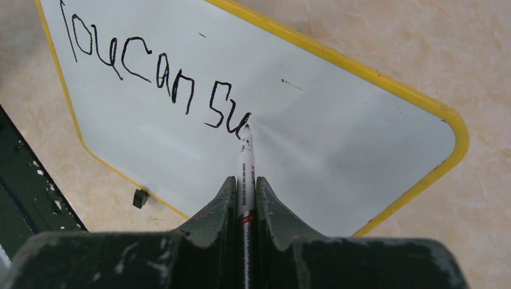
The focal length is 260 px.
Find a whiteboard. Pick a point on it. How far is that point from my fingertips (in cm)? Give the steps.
Where the fingertips would meet: at (248, 182), depth ≈ 14.9 cm
Whiteboard: at (179, 69), depth ≈ 20.0 cm
Ahead = object depth - fingertip depth = 20.0 - 14.9 = 5.1 cm
Right of the fingertips ≈ -5.5 cm
Down from the fingertips ≈ -8.0 cm
Total distance = √(ahead² + right² + down²) = √(5.1² + (-5.5)² + (-8.0)²) = 11.0 cm
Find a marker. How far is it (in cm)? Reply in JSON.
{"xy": [245, 186], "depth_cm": 12.1}
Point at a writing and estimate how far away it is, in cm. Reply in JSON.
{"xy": [84, 32], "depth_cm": 22.3}
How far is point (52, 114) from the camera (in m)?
0.42
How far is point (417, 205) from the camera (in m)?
0.35
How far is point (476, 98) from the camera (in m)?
0.35
